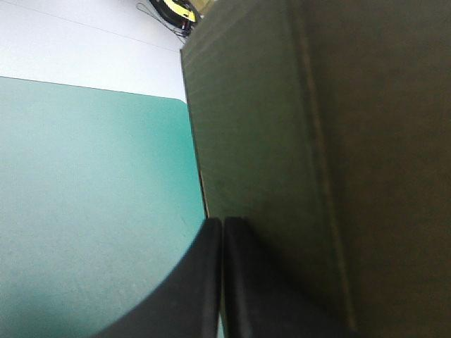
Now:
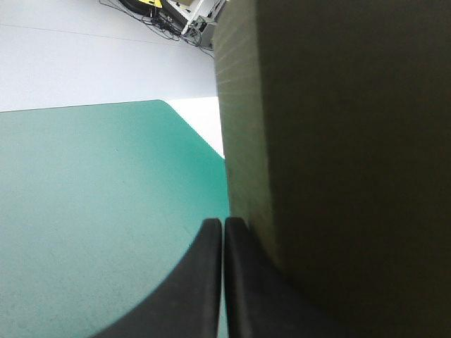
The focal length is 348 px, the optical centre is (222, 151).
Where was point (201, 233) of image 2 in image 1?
on the gripper
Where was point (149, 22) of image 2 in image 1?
[180, 33]
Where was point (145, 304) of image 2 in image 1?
on the gripper
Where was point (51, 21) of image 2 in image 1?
[86, 16]
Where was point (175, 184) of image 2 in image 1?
[176, 179]
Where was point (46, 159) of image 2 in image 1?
[60, 130]
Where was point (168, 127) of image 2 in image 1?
[180, 126]
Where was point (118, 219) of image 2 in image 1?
[116, 198]
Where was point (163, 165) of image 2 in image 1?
[169, 159]
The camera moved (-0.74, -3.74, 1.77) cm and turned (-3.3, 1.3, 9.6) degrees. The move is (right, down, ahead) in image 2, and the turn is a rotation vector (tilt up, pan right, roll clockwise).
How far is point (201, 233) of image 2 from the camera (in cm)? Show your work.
Match in image 1: it moves with the camera, so can't triangulate
Depth ≈ 10.2 cm
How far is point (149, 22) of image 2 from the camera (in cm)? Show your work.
Match in image 1: (180, 33)
Lens distortion: small
Without the rotation = (180, 33) rotated by (3.3, -1.3, -9.6) degrees = (150, 19)
Shift in y = 19 - 22 = -3 px, too small to triangulate
Depth ≈ 419.5 cm
